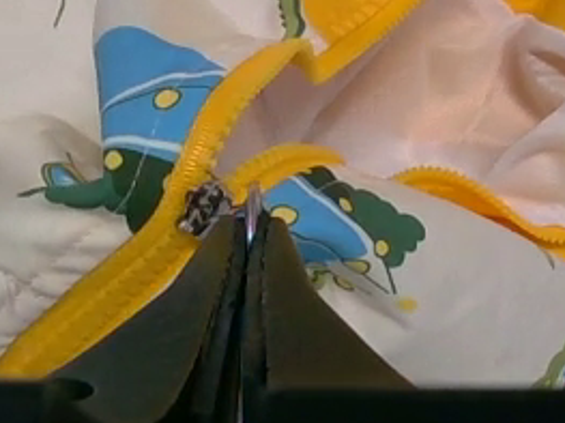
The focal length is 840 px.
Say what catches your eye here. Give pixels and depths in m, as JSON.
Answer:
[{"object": "jacket", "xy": [460, 44], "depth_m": 0.375}]

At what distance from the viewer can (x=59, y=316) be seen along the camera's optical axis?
0.16 meters

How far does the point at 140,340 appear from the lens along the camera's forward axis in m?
0.09

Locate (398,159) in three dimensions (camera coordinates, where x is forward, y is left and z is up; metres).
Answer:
(0.373, -0.051, 0.023)

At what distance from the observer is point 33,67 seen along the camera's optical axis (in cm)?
37.2

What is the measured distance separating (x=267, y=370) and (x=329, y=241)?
86mm

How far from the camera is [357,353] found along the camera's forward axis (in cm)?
8.8

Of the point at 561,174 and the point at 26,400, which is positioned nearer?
the point at 26,400

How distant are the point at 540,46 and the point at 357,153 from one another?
0.297 feet

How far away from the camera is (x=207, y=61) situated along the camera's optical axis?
17.4 centimetres

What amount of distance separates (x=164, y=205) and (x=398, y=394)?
4.77 inches

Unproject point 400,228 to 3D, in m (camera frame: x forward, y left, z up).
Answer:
(0.183, -0.026, -0.003)

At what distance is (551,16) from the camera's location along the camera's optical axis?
0.36 metres

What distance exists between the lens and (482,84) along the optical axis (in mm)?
373

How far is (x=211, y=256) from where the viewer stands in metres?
0.12

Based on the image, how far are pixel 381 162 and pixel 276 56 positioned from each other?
7.71 inches

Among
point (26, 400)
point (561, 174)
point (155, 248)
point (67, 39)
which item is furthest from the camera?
point (67, 39)

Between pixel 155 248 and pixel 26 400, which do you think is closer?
pixel 26 400
